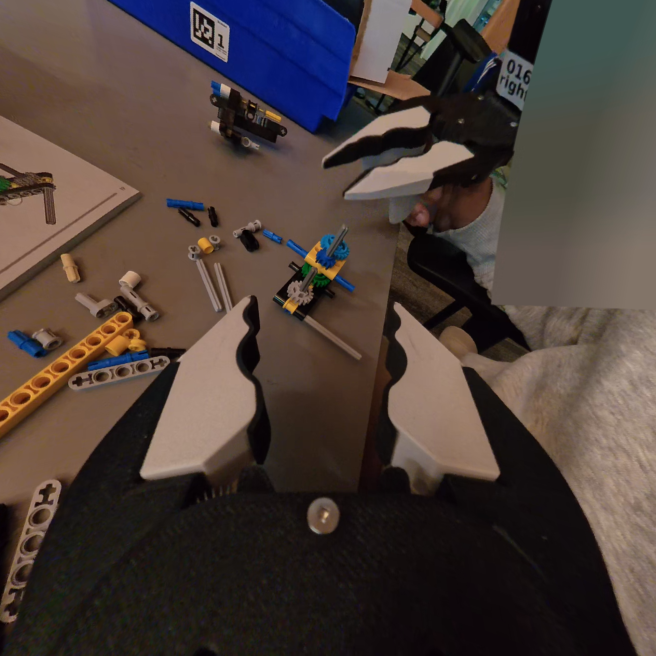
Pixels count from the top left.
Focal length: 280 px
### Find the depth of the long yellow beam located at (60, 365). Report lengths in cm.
approximately 12.3 centimetres

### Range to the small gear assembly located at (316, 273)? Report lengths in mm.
approximately 179 millimetres

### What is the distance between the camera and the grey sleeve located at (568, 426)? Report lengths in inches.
approximately 6.2 inches

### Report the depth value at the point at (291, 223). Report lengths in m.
approximately 0.244 metres

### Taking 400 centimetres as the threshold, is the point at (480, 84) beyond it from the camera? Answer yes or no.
no

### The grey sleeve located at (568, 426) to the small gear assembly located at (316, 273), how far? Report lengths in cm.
approximately 17.3 centimetres

